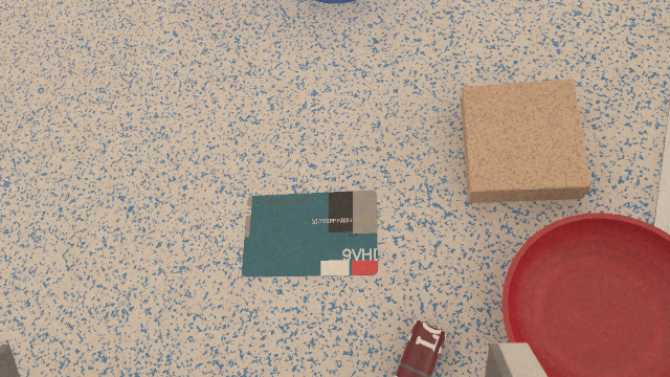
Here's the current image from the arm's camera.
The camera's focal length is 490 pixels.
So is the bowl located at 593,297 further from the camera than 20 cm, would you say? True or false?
true

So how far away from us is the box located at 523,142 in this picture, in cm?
28.6 cm

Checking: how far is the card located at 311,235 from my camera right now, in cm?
31.2 cm

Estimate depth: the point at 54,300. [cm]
33.0 cm

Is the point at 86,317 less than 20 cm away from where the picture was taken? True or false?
false

